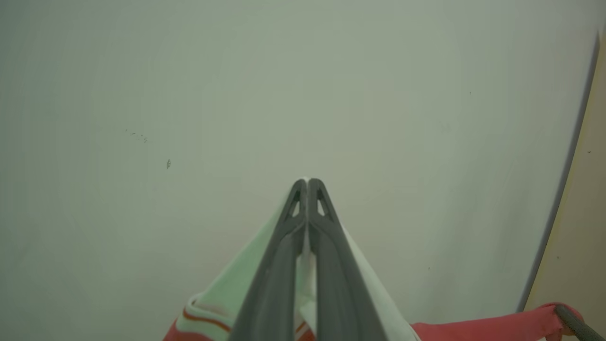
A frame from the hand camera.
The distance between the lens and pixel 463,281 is 631 mm.
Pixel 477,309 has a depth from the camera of 705 mm.
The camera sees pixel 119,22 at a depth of 212 mm.
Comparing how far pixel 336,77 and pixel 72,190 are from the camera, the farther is pixel 336,77.
